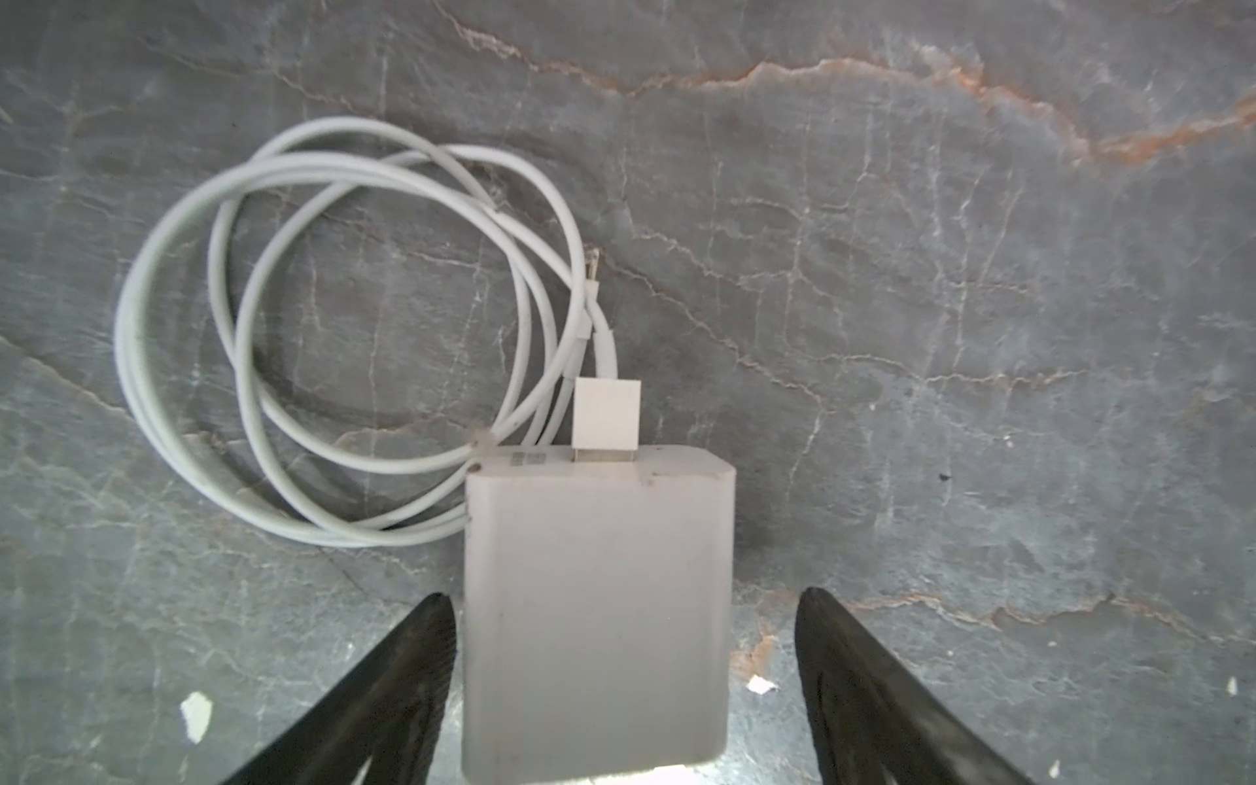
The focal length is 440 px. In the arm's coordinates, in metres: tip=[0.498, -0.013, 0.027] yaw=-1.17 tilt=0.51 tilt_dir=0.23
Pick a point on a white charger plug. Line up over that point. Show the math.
White charger plug: pixel (597, 597)
Going straight down, the gripper lands at: (624, 625)
Gap right in the image ≈ -0.007 m
Gap up in the image ≈ 0.013 m
Image right, in the arm's axes = (cos(yaw), sin(yaw)) = (cos(-1.17), sin(-1.17)) = (0.390, -0.921)
Image up, in the arm's axes = (-sin(yaw), cos(yaw)) = (0.921, 0.390)
Move = gap right × image right + gap up × image up = -0.007 × (0.390, -0.921) + 0.013 × (0.921, 0.390) = (0.009, 0.012) m
New position = tip + move = (0.498, -0.013) + (0.009, 0.012) = (0.507, -0.001) m
Length of the move = √(0.009² + 0.012²) = 0.015 m
Already lined up (within 0.02 m)? 0.015 < 0.02, so yes
